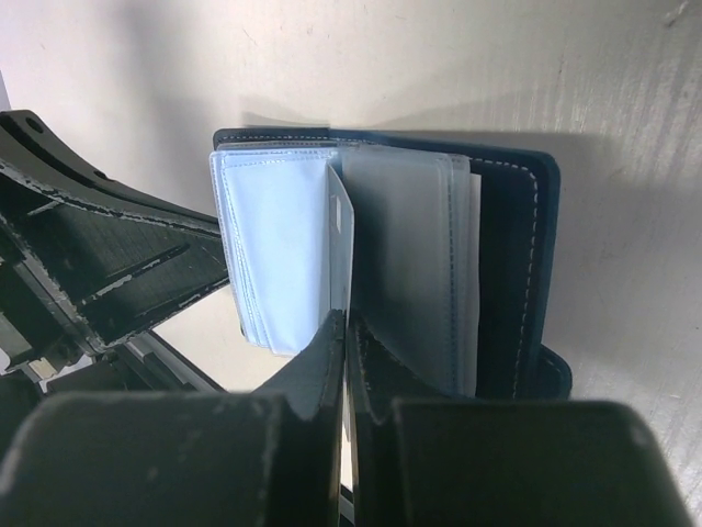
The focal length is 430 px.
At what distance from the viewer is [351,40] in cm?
14.9

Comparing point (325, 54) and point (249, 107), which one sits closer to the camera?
point (325, 54)

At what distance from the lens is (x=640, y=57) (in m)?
0.10

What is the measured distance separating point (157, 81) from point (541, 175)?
0.22 metres

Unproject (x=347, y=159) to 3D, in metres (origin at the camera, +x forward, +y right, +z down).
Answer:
(0.155, 0.000, -0.035)

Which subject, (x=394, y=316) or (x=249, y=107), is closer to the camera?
(x=394, y=316)

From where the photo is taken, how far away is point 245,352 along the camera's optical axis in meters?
0.26

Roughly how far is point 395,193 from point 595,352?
0.243 feet

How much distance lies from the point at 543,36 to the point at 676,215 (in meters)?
0.05

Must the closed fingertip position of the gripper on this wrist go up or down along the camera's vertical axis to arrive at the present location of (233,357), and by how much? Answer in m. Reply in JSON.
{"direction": "down", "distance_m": 0.044}

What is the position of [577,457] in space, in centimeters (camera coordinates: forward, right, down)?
(3.2, 1.7, 1.5)

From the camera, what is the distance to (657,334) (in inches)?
4.25

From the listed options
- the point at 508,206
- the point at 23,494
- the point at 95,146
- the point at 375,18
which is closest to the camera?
the point at 23,494

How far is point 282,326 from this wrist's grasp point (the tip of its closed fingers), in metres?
0.07

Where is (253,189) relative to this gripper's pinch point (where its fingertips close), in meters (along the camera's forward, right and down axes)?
(0.037, -0.039, -0.048)

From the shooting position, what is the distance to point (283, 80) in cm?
18.0

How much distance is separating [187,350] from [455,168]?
26.6 cm

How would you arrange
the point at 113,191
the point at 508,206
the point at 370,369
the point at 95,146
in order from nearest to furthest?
1. the point at 370,369
2. the point at 508,206
3. the point at 113,191
4. the point at 95,146

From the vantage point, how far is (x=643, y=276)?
0.351 feet

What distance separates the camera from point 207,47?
20.8 centimetres

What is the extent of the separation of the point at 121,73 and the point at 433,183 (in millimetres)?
235

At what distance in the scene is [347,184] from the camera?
6.22 inches

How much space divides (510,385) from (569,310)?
3.0cm

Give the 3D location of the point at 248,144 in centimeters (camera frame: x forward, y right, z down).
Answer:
(18.8, -4.3, -5.0)

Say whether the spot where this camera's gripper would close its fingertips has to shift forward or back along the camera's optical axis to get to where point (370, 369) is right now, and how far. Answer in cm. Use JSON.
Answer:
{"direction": "back", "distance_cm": 5.7}

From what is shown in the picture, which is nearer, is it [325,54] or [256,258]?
[325,54]

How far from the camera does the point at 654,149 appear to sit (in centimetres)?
9.9
